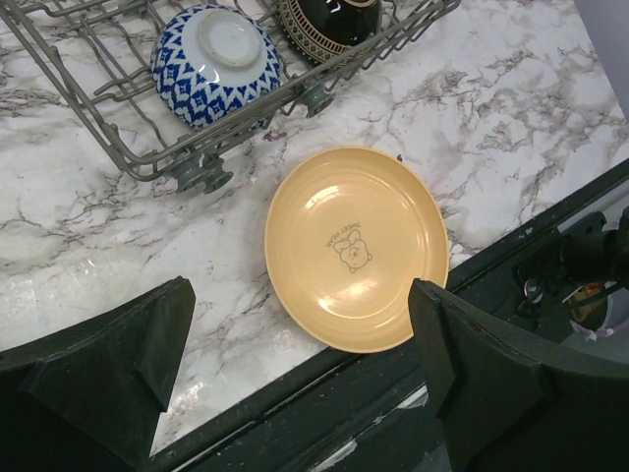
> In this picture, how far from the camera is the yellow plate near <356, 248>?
396 mm
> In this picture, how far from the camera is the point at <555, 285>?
489 mm
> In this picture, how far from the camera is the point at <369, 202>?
409 mm
